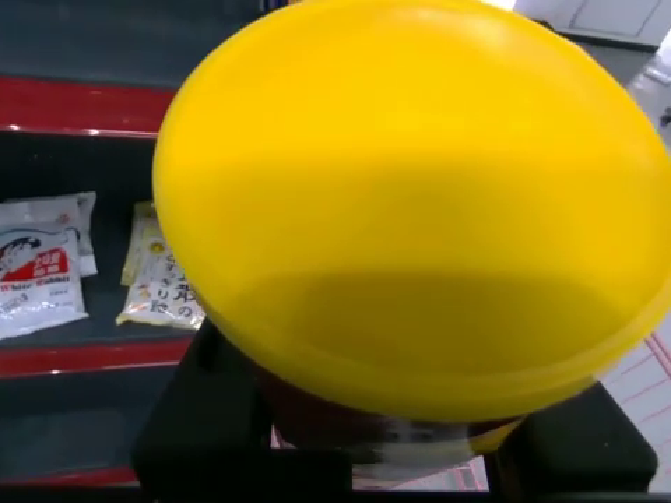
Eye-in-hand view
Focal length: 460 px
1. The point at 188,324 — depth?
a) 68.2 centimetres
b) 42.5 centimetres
a
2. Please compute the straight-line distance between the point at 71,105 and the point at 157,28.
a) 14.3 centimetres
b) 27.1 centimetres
a
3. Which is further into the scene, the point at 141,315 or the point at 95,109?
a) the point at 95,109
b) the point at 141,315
b
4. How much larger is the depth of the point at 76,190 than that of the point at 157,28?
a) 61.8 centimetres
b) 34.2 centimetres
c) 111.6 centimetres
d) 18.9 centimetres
b
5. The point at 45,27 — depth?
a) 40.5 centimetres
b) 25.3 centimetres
a
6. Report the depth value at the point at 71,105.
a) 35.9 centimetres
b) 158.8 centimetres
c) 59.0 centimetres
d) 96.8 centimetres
a
